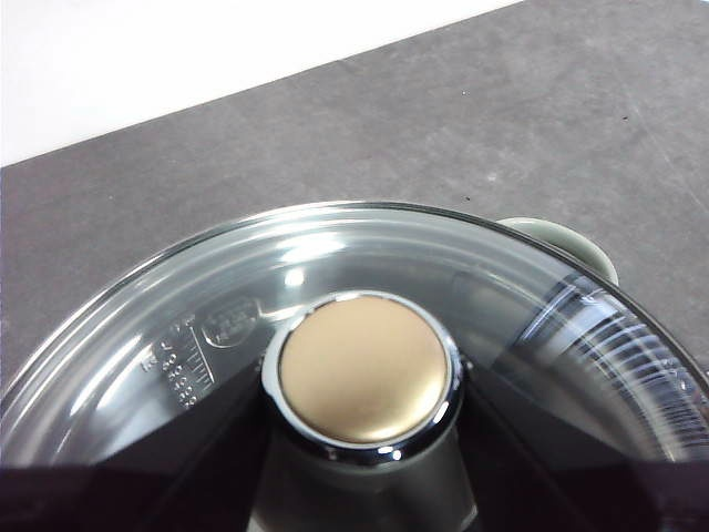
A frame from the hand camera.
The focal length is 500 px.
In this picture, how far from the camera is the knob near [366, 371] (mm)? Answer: 113mm
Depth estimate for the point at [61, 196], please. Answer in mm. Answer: 464mm
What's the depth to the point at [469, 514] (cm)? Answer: 12.7cm
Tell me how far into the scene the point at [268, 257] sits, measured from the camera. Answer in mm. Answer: 234mm
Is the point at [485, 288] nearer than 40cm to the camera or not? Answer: yes
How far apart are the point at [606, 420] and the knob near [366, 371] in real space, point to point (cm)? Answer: 13.1cm
